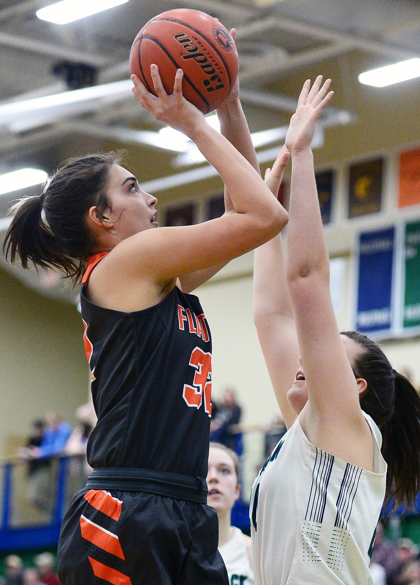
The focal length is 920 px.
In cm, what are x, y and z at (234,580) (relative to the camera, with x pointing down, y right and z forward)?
(140, 12, 446)

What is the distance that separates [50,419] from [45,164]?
4.50m

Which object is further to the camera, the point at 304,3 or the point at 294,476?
the point at 304,3

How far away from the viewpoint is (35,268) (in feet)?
9.87

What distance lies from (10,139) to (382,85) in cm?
651

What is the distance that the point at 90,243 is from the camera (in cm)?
281

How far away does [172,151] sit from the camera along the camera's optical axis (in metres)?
16.4

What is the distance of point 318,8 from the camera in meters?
11.5

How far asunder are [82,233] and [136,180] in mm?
230

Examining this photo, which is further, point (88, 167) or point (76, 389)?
point (76, 389)

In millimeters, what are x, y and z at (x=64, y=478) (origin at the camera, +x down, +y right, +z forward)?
(2924, -2297, 14477)

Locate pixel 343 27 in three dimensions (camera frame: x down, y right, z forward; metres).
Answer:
(-3.45, 1.73, 11.97)

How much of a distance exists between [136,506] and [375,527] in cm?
81

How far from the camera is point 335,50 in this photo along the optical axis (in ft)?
42.7

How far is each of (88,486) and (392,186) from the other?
12.1 metres

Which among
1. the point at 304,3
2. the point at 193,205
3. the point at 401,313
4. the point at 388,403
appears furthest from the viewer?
the point at 193,205

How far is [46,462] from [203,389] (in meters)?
12.8

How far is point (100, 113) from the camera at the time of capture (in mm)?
14648

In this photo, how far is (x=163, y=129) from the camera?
584 inches

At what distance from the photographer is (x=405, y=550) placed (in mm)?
10234

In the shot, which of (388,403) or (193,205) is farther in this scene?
(193,205)

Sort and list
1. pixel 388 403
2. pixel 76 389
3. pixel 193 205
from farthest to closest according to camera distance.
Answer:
pixel 76 389
pixel 193 205
pixel 388 403

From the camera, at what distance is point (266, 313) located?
11.1 ft
